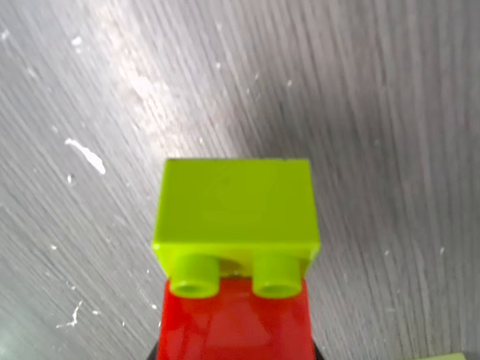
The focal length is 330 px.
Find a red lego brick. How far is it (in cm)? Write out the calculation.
Location: (237, 339)
Edge pixels: (158, 350), (313, 350)
Apparent span = 313 - 158 = 155 px
Real span: about 3.2 cm
Depth = focal length * real span / apparent span = 330 * 3.2 / 155 = 6.8 cm
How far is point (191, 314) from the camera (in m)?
0.07
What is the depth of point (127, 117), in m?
0.11
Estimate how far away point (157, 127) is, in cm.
10.8
